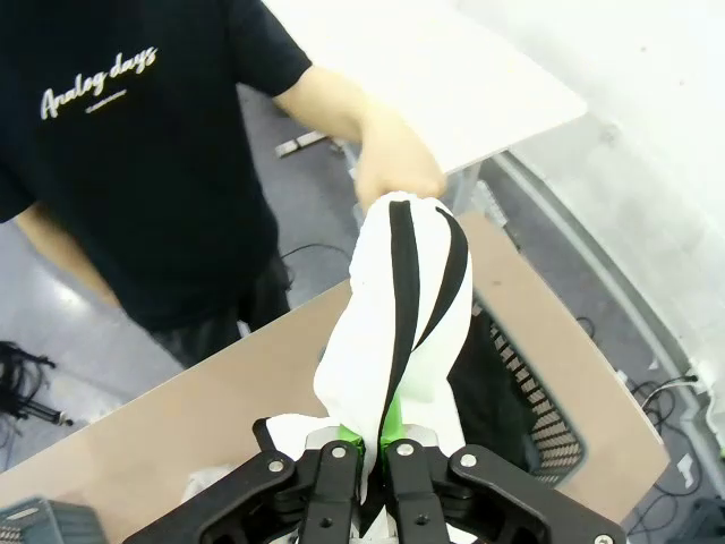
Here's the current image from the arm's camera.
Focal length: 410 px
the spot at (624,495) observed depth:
480 millimetres
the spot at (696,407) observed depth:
1315 millimetres
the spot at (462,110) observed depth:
891 millimetres
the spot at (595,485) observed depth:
495 millimetres
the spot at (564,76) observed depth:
1417 millimetres
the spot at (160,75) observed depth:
373 millimetres
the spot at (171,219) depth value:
519 millimetres
